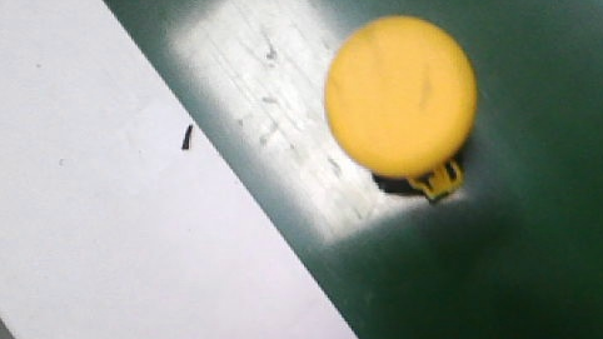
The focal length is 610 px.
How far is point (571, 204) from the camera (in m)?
0.218
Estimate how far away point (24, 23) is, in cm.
30.8
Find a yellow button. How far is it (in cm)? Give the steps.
Pixel: (402, 80)
Endpoints: (400, 16), (400, 177)
Span in pixels = 177 − 16 = 161 px
Real span ≈ 4.1 cm
Depth = focal length × real span / span in pixels = 610 × 4.1 / 161 = 15.5 cm
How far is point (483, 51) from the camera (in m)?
0.221
